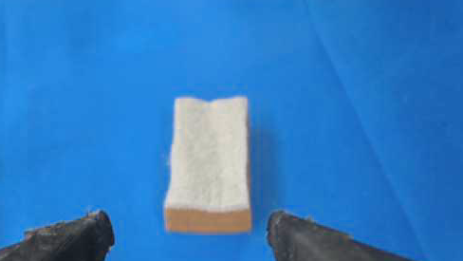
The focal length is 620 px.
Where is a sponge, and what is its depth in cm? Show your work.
Pixel: (210, 160)
Opposite edges: (170, 166), (250, 164)
Span in the image = √((250 − 170)² + (166 − 164)²) = 80 px
Physical span ≈ 5.5 cm
Depth = focal length × physical span ÷ span in the image = 620 × 5.5 ÷ 80 = 42.6 cm
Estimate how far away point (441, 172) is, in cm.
44.2
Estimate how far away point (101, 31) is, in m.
0.568
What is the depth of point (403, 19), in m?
0.568
